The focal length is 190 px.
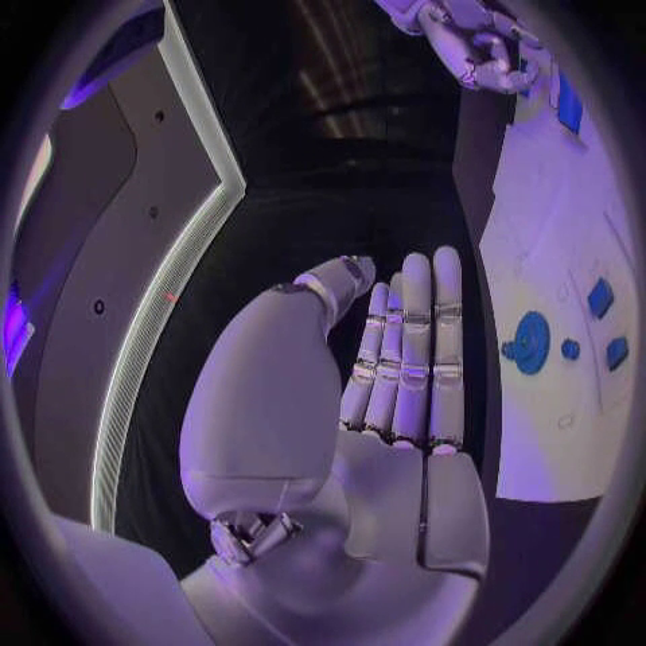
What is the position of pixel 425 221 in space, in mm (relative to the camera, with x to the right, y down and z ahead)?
(532, -429, 811)

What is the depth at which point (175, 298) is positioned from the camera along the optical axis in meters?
1.111

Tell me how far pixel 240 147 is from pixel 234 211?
0.578 m

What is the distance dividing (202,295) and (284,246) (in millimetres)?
627

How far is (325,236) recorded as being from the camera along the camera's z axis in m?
0.961

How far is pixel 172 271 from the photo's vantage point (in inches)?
42.96

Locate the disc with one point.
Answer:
(530, 343)

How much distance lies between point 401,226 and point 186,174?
1.702 meters

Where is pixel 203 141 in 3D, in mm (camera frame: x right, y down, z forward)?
(-1089, -1313, 1105)

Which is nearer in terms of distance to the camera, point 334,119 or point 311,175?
point 334,119

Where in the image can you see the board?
(539, 202)

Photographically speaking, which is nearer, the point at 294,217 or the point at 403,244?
the point at 403,244

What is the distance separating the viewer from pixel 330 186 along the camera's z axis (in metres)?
1.134

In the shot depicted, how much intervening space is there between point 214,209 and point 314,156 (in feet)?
3.154

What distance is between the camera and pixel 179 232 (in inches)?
45.50

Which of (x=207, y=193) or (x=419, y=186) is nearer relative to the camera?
(x=419, y=186)

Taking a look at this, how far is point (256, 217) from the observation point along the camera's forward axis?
125.5cm

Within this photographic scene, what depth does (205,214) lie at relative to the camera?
129.1cm

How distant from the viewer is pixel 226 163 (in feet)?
4.503
